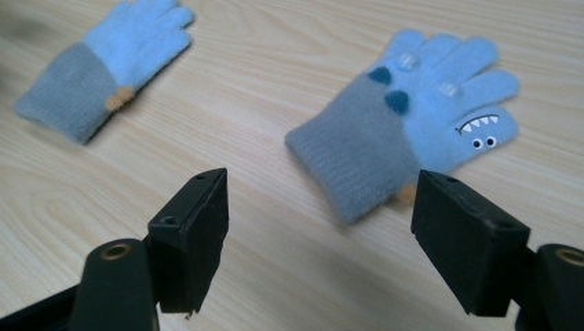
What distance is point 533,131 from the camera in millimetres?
152

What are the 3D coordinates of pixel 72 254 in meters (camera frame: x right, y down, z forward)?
(-0.115, 0.047, 0.156)

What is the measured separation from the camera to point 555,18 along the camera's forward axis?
183mm

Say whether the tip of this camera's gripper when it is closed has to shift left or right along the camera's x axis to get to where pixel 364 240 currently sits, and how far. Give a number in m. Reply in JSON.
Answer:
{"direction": "right", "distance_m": 0.025}

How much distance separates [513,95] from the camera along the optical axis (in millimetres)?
163

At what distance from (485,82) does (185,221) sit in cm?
17.1

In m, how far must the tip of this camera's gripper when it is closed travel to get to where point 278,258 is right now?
0.049

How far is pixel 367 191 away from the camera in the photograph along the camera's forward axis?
0.445 feet

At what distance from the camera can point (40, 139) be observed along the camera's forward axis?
0.639ft

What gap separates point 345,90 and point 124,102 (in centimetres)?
13.7

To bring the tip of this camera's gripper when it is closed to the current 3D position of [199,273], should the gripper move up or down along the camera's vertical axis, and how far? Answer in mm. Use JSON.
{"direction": "down", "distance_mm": 19}

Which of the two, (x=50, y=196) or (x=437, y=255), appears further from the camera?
(x=50, y=196)

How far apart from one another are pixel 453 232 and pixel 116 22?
0.261m

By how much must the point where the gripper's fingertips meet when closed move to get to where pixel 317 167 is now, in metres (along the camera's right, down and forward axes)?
(0.003, -0.005, 0.030)

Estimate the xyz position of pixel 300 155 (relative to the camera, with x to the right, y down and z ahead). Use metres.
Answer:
(0.005, -0.005, 0.150)

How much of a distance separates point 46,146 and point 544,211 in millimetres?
280

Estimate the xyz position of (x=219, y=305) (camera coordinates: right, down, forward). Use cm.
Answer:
(-3.3, 6.3, 13.5)

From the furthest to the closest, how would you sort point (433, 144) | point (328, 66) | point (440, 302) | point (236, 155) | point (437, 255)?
1. point (328, 66)
2. point (236, 155)
3. point (433, 144)
4. point (440, 302)
5. point (437, 255)

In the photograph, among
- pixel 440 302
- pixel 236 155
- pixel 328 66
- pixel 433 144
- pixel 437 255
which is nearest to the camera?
pixel 437 255

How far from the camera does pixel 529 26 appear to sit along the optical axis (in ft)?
0.599

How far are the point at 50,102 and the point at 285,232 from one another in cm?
16.6

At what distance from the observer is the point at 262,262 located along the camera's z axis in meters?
0.141

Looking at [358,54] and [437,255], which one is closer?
[437,255]

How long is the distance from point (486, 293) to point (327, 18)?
19.6 centimetres

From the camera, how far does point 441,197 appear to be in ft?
0.267

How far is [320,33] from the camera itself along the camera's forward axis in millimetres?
204

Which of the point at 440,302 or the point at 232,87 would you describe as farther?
the point at 232,87
